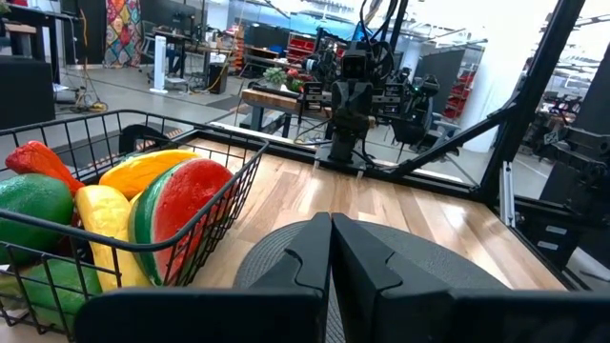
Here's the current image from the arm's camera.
Between pixel (83, 101) and pixel (570, 21), the lens is nearest to pixel (570, 21).
Between pixel (168, 215) and pixel (550, 70), the lens is nearest to pixel (168, 215).
Between pixel (108, 165) and pixel (323, 252), the lens is nearest to pixel (323, 252).
